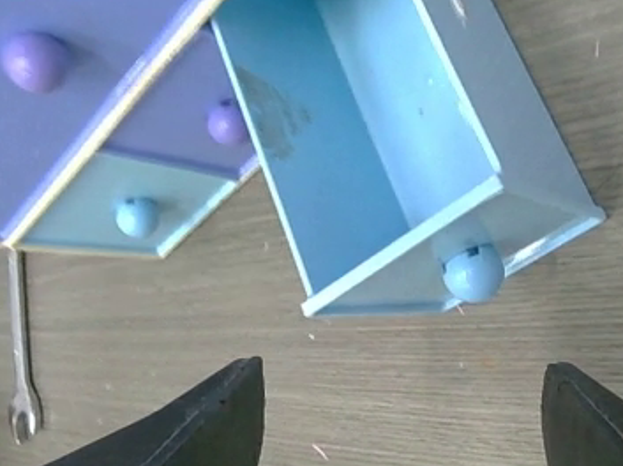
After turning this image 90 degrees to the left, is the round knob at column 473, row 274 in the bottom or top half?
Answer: top
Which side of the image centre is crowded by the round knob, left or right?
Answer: right
